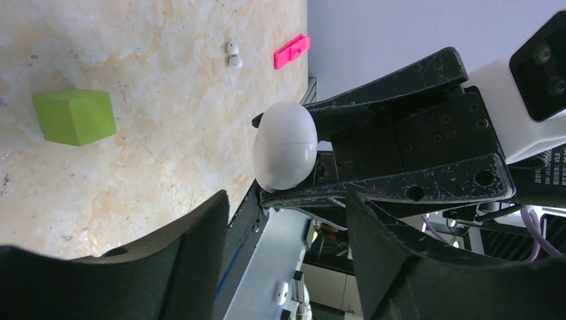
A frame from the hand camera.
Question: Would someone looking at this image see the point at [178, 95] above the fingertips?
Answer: Yes.

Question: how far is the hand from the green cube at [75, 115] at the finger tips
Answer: 0.118 meters away.

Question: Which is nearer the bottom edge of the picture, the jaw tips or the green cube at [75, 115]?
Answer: The jaw tips are nearer the bottom of the picture than the green cube at [75, 115].

